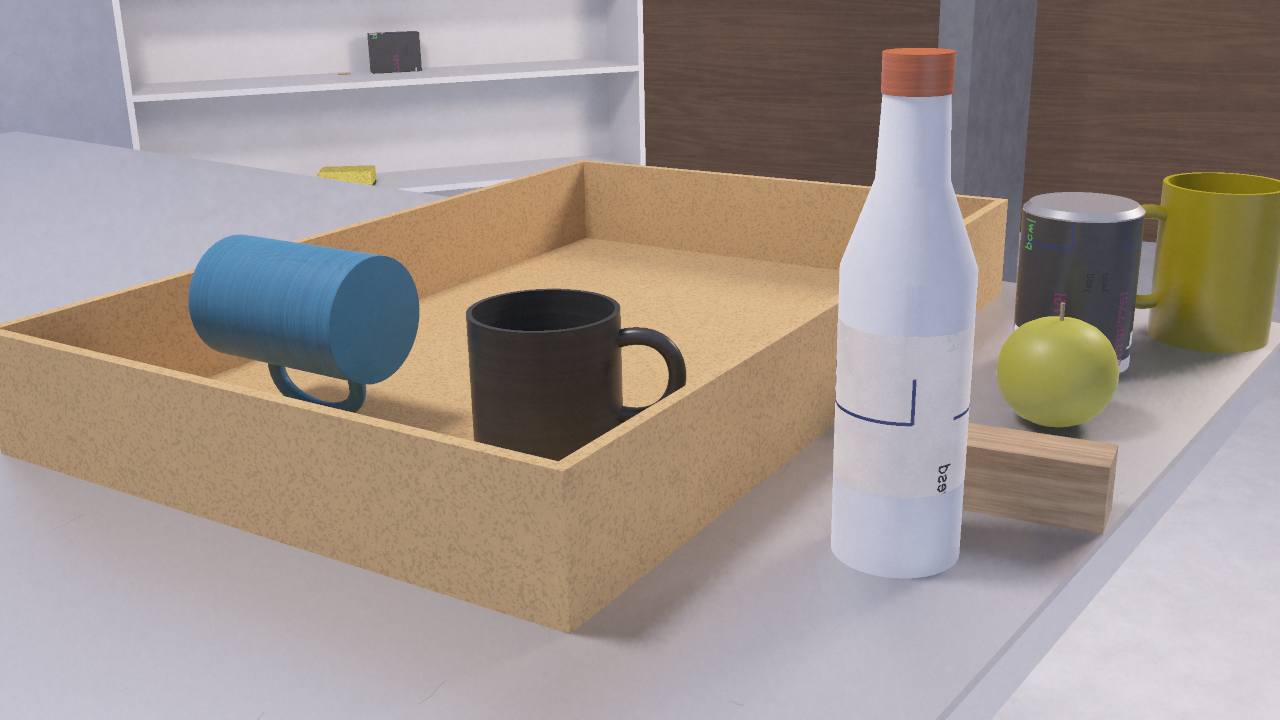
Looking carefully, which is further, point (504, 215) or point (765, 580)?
point (504, 215)

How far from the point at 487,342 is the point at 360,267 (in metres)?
0.09

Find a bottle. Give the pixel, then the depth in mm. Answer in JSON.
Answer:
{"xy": [905, 339], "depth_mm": 551}

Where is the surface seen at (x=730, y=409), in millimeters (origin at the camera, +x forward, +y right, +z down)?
(645, 45, 25)

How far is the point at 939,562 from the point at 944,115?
201mm

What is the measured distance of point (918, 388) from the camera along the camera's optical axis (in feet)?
1.83

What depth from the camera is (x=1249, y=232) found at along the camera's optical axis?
33.47 inches

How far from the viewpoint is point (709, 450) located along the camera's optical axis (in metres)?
0.63

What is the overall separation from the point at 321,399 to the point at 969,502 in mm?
404

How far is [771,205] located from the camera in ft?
3.63

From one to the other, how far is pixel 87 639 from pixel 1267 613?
5.954ft

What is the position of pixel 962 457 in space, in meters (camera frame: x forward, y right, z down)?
(0.583, 0.145, 0.044)

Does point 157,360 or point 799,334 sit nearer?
point 799,334

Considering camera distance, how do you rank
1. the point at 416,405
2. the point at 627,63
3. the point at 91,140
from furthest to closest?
the point at 91,140 > the point at 627,63 > the point at 416,405

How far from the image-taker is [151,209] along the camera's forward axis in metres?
1.40

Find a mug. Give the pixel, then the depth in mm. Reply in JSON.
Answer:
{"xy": [306, 311], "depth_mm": 703}

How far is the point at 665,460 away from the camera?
59.5 centimetres

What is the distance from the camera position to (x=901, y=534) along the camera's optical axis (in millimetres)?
581

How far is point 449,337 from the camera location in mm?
933
